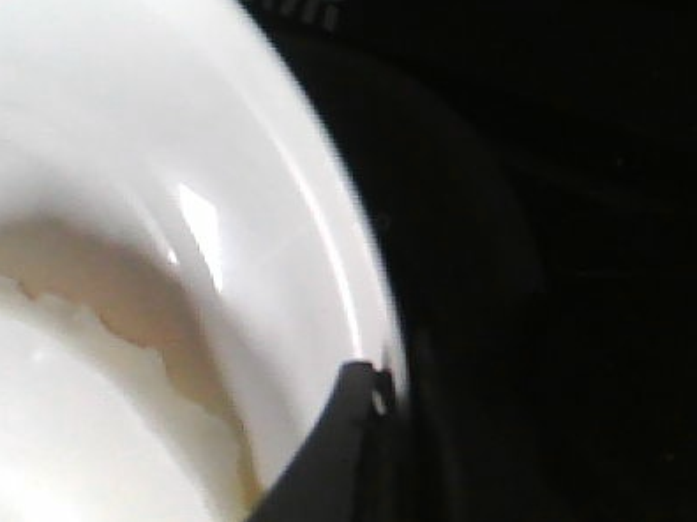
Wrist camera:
What distance separates the plate near <94, 16> from the camera?
(A) 73 mm
(B) 254 mm
(C) 136 mm
Answer: (C) 136 mm
What distance separates the spot at <408, 508> from the camera?
(A) 92 mm
(B) 186 mm
Answer: (A) 92 mm
What distance separates the spot at <101, 145> from the camera?
(A) 146 mm
(B) 37 mm
(C) 74 mm
Answer: (A) 146 mm
What distance separates the spot at <385, 154> from the camera?
(A) 179 mm
(B) 100 mm
(C) 319 mm
Answer: (A) 179 mm
